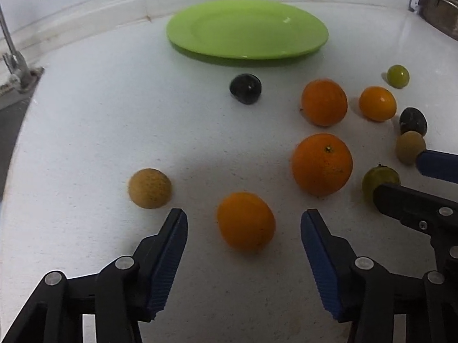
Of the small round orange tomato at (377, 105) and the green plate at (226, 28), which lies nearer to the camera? The small round orange tomato.
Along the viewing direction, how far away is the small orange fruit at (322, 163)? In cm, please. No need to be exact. 15 centimetres.
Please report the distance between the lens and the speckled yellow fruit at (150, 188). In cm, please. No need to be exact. 14 centimetres.
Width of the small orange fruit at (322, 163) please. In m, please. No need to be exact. 0.04 metres.
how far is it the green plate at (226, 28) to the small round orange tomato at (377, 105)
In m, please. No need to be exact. 0.23 metres.
